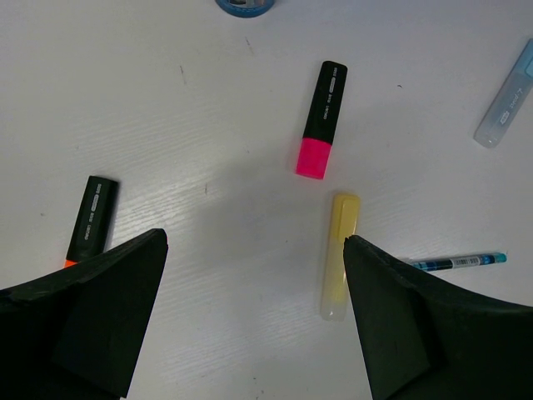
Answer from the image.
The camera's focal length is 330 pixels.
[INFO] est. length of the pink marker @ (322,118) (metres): 0.105
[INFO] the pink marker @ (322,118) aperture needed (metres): 0.026
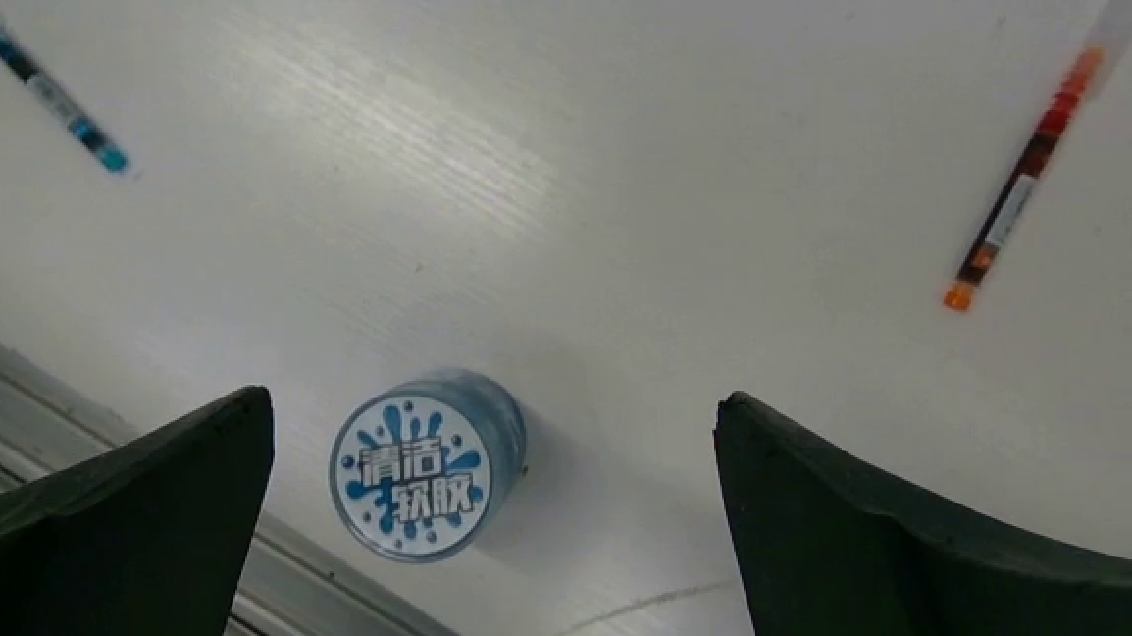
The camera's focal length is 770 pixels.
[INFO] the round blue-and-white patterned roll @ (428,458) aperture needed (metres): 0.061
